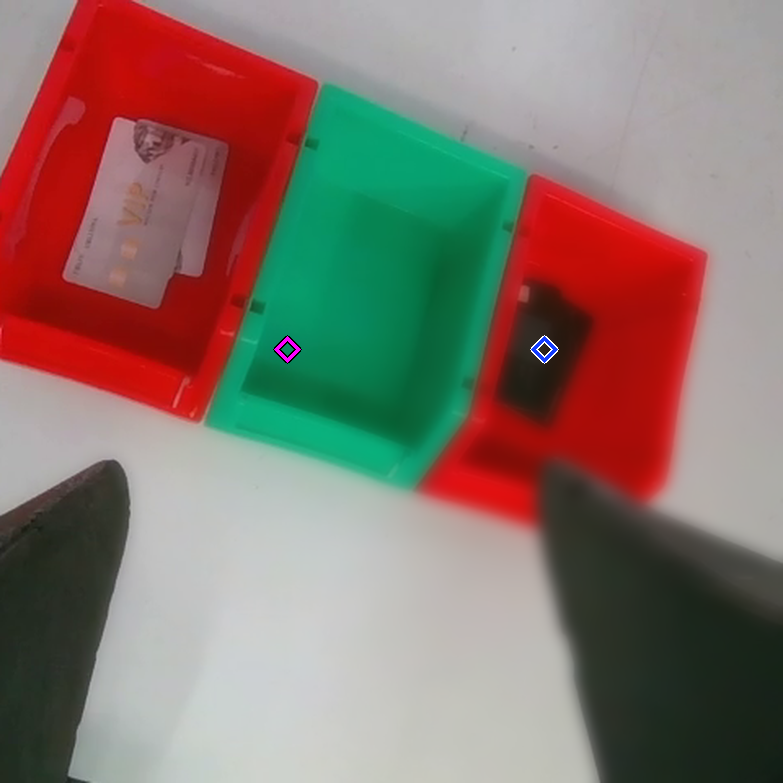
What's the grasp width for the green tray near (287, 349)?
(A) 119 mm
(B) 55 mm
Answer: A
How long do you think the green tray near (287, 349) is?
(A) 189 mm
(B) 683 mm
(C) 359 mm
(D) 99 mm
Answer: A
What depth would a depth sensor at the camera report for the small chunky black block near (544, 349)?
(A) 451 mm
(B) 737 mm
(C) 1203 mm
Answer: A
